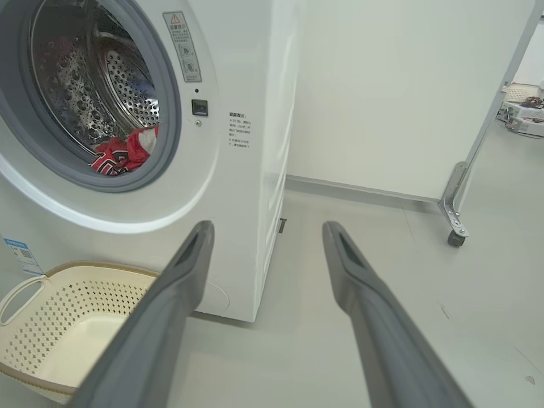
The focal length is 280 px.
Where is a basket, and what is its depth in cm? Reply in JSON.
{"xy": [44, 346], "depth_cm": 49.0}
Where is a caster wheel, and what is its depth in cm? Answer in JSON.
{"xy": [454, 239], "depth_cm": 85.2}
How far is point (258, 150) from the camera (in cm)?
35.6
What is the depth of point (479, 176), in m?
1.296
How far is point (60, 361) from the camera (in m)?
0.495
